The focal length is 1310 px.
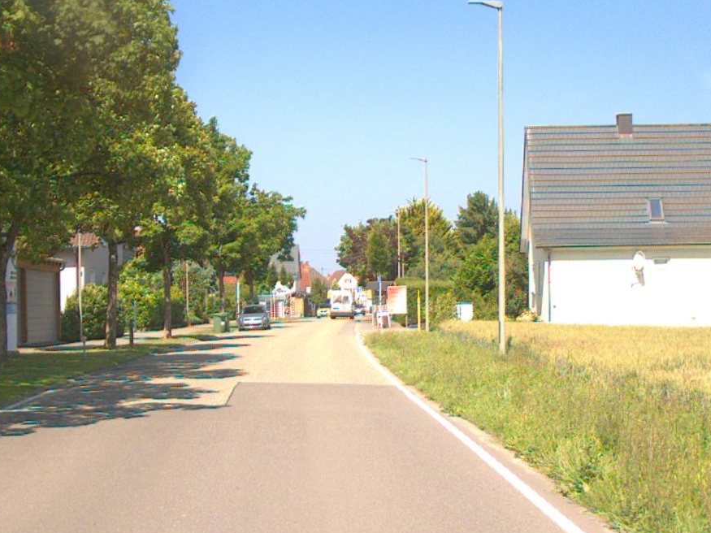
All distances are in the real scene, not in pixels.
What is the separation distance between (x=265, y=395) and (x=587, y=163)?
154 ft

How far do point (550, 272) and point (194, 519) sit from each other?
55040 millimetres

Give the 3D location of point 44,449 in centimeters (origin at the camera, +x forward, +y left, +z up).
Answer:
(1369, 328, -184)

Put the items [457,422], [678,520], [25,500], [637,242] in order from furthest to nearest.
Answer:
[637,242] → [457,422] → [25,500] → [678,520]

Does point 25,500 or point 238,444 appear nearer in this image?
point 25,500

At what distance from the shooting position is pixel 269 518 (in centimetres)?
932

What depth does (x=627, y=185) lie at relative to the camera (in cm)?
6496

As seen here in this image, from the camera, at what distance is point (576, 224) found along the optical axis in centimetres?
6381

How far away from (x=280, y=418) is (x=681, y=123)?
175ft

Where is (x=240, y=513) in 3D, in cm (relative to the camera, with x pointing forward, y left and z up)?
(949, 84, -172)

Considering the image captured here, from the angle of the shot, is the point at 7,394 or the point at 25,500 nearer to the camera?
the point at 25,500

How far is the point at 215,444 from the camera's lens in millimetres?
13812

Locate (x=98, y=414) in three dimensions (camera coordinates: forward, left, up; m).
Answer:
(18.03, 3.55, -1.95)

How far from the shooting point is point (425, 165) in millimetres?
64508

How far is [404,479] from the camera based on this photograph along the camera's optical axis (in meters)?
11.2

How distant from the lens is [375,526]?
29.5 ft

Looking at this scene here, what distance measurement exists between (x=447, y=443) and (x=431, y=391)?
7363 mm

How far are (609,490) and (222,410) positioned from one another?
919cm

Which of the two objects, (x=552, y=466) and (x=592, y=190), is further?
(x=592, y=190)

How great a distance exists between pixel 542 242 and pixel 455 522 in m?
54.6

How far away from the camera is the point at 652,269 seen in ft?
207

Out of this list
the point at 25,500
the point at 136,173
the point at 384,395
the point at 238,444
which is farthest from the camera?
the point at 136,173

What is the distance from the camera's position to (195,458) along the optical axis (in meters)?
12.8
